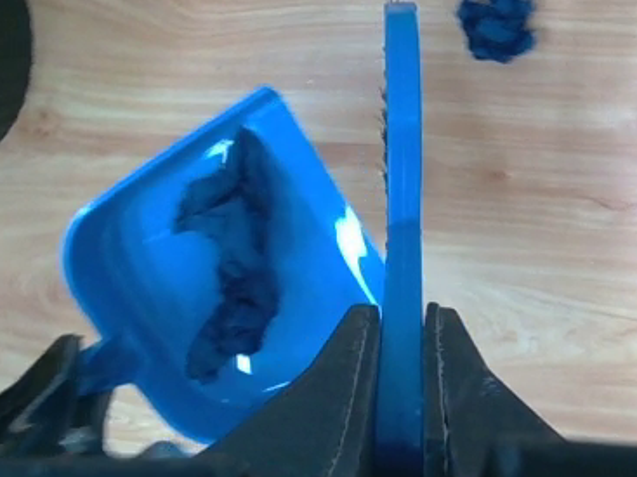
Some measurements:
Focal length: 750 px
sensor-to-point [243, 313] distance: 31 cm.
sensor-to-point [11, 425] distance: 28 cm.
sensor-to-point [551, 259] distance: 38 cm.
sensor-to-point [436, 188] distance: 39 cm.
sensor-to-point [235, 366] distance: 32 cm.
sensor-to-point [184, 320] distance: 32 cm.
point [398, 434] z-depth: 11 cm.
